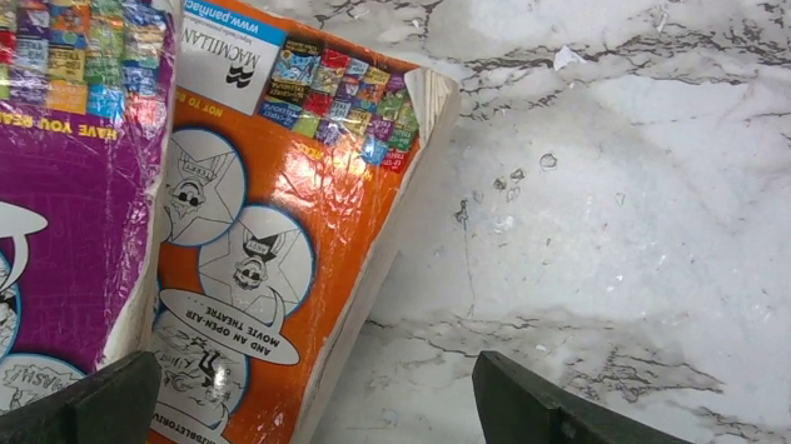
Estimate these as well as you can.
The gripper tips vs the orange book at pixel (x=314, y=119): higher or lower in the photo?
lower
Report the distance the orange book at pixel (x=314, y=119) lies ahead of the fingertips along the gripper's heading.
around 2.6 inches
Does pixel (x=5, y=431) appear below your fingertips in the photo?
yes
